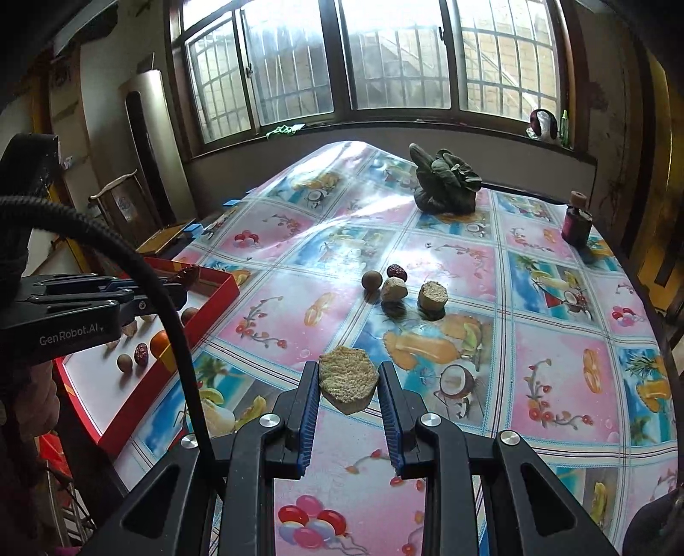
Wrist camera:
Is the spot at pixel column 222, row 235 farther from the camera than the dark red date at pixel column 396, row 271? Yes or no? yes
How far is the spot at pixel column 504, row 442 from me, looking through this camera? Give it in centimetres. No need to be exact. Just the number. 6
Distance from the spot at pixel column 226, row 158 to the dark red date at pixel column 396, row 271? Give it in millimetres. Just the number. 1790
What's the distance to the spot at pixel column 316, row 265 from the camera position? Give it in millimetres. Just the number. 350
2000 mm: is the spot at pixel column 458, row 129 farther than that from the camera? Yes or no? no
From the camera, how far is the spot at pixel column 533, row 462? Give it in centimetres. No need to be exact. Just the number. 5
